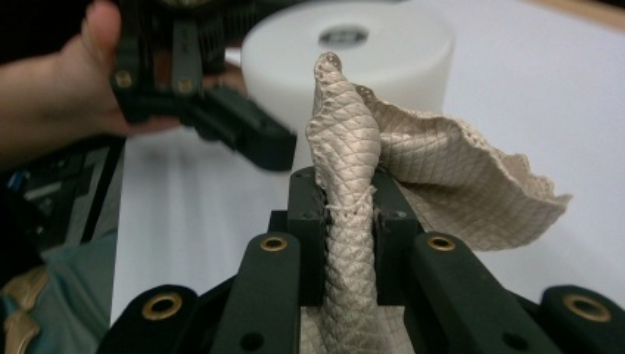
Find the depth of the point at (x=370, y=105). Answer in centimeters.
~9.7 cm.
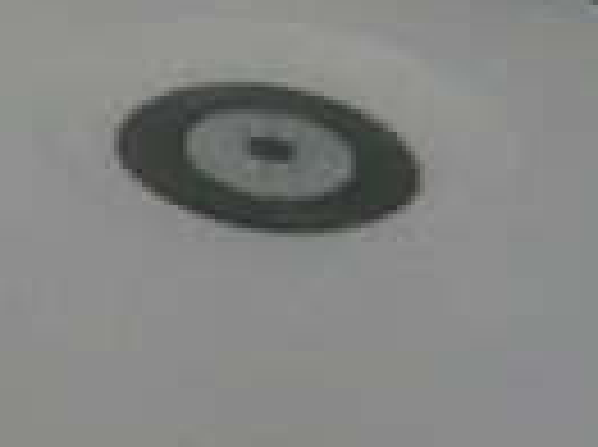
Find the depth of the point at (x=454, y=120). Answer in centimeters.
~7.4 cm.
